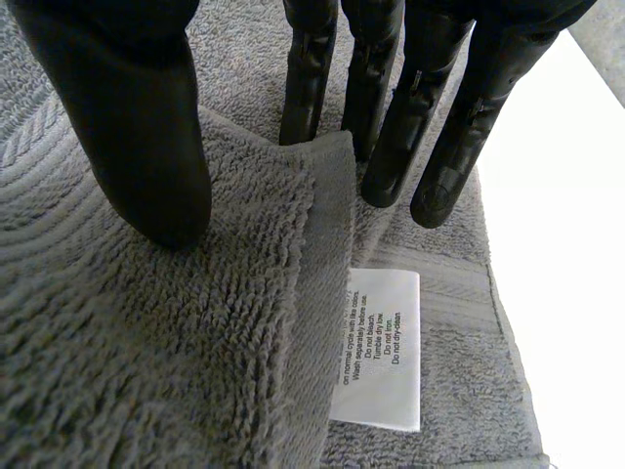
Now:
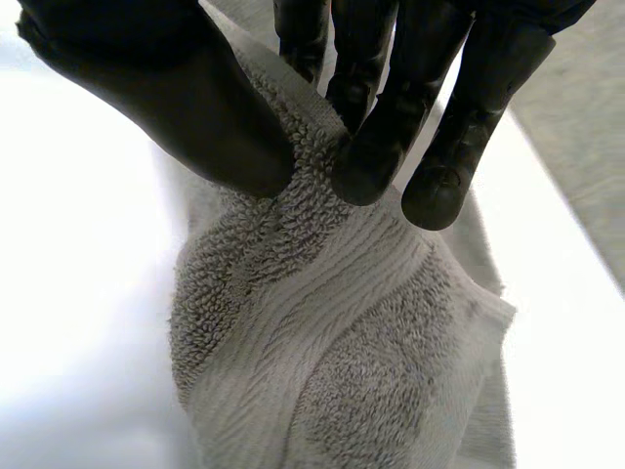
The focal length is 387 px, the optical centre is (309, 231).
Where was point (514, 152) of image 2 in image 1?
out of view
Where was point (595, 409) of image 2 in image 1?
[580, 199]
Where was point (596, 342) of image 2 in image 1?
[577, 130]
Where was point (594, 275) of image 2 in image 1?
[571, 61]
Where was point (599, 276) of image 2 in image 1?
[577, 62]
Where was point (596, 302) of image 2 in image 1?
[575, 89]
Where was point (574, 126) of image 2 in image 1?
out of view
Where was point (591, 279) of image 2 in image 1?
[568, 66]
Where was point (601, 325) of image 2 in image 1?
[582, 113]
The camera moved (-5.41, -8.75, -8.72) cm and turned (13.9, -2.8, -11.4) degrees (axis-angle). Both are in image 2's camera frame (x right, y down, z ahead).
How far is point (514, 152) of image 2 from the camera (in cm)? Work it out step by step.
Same point in image 1: out of view, so can't triangulate
Depth by eye ≈ 63.7 cm
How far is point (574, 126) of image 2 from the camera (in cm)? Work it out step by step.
Same point in image 1: out of view, so can't triangulate
Depth by eye ≈ 65.1 cm
